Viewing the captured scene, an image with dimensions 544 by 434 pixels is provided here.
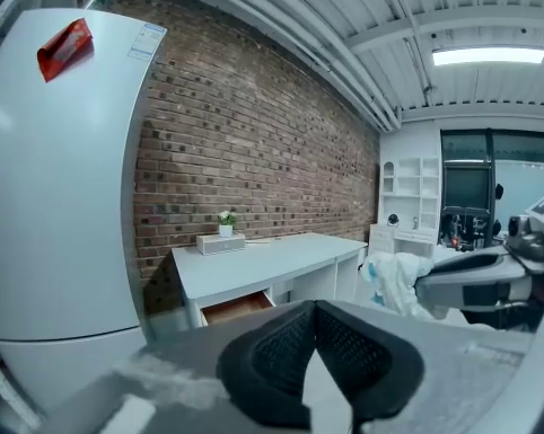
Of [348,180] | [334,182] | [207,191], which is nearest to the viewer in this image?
[207,191]

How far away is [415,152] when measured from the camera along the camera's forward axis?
6.989 ft

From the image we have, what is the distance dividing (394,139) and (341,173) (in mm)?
1706

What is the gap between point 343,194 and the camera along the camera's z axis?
197.8 centimetres

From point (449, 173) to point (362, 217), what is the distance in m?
1.83

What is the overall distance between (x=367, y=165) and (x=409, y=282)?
274.8 cm

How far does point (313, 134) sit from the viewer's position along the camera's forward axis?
156.6 centimetres

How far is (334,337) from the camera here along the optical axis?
7.8 cm

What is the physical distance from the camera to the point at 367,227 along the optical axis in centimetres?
250.8

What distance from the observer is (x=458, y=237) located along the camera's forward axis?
1781mm

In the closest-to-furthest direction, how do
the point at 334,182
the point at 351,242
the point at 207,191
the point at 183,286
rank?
1. the point at 183,286
2. the point at 207,191
3. the point at 351,242
4. the point at 334,182

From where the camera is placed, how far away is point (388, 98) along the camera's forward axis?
201.7 centimetres

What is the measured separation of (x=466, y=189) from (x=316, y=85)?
2897mm

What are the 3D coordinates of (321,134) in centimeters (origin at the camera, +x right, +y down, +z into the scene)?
(49.1, -87.9, 163.1)

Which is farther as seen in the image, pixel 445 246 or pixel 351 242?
pixel 445 246

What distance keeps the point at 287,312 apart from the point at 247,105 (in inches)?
54.18

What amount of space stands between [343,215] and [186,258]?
5.920 feet

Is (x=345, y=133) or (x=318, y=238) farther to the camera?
(x=345, y=133)

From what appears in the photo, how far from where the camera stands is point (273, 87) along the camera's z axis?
123.4 centimetres

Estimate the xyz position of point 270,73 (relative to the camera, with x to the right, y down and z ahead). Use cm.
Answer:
(-7.1, -120.1, 119.4)

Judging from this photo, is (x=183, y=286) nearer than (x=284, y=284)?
Yes

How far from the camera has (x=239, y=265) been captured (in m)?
0.77

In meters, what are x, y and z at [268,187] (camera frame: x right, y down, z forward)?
(-0.034, -0.229, 1.331)
